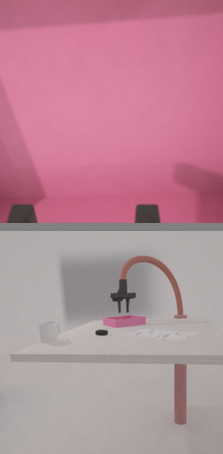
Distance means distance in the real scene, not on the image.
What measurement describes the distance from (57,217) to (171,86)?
0.442ft

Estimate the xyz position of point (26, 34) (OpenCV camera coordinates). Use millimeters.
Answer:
(-45, -40, 158)

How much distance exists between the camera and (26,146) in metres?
0.21

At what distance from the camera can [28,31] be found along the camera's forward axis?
15.7cm

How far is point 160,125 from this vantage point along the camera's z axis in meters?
0.20

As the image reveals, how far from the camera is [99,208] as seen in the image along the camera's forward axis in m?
0.23

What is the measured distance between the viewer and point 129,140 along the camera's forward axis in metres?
0.20

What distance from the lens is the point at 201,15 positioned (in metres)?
0.15

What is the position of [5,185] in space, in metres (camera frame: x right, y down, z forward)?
(-0.085, 0.059, 0.241)

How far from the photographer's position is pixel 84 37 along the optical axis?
0.16 metres

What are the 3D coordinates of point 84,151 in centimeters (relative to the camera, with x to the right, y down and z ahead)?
(-1.9, 2.8, 21.2)

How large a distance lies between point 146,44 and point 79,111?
0.199 feet

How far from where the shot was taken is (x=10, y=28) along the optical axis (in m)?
0.16

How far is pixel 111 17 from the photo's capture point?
5.94 inches
